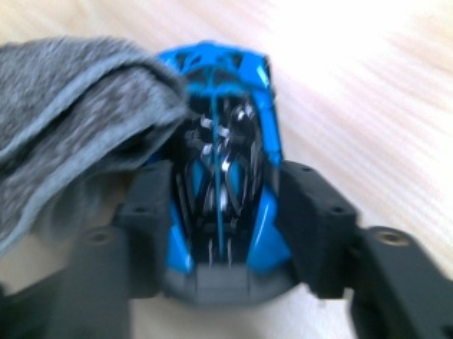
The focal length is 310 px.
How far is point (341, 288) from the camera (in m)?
0.074
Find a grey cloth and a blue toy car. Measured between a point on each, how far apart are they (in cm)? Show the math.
Grey cloth: at (68, 96), depth ~ 10.2 cm
Blue toy car: at (228, 249), depth ~ 9.6 cm
Offset across the image ~ 7.1 cm
Depth offset = 10.2 - 9.6 = 0.6 cm
Total distance = sqrt(offset across the image**2 + depth offset**2) = sqrt(7.1**2 + 0.6**2) = 7.1 cm
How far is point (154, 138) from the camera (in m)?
0.122
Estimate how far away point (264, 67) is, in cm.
16.3
